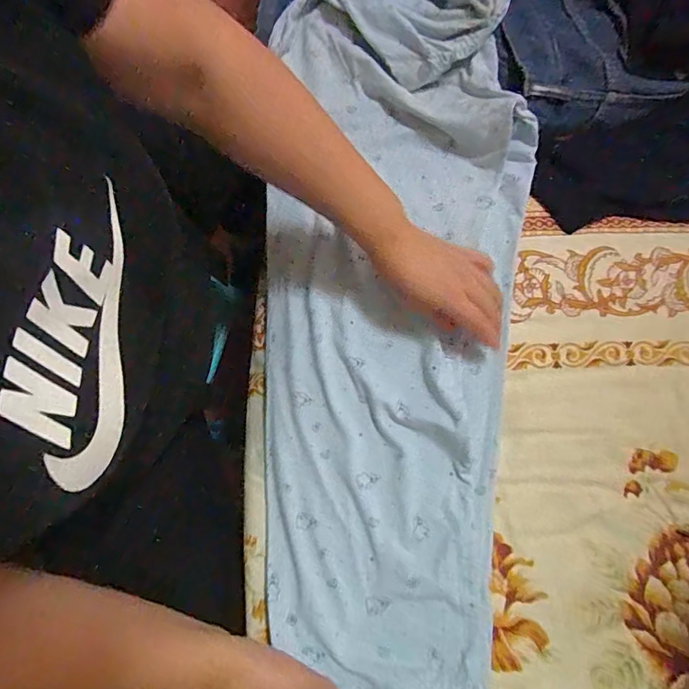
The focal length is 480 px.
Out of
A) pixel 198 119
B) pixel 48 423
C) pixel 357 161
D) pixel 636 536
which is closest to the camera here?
pixel 48 423

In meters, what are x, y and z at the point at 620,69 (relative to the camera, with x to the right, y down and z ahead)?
(0.295, -0.296, 0.495)

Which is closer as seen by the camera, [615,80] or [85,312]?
[85,312]

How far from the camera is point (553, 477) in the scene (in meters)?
0.49

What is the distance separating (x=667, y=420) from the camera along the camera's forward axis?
1.620 feet

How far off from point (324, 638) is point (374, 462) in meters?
0.16

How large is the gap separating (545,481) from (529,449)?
0.04m

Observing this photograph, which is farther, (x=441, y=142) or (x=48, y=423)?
(x=441, y=142)

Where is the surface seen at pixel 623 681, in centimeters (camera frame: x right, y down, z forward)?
(25.1, 30.2, 45.4)

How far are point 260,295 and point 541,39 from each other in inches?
16.65

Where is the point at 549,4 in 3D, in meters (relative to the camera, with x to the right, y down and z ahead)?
(0.231, -0.385, 0.517)

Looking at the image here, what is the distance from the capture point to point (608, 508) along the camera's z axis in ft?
1.58

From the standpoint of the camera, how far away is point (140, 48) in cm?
29.4

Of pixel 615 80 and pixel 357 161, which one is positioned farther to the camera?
pixel 615 80

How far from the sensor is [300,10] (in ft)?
1.62

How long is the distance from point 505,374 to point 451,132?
26.3cm

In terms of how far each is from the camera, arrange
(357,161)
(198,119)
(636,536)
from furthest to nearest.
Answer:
1. (636,536)
2. (357,161)
3. (198,119)

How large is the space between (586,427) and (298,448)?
0.963 feet

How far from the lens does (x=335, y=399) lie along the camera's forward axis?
1.613 feet

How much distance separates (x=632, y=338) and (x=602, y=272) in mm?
76

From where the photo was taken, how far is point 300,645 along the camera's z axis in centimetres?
45.7

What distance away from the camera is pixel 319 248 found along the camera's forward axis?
1.735ft

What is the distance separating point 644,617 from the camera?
463 millimetres
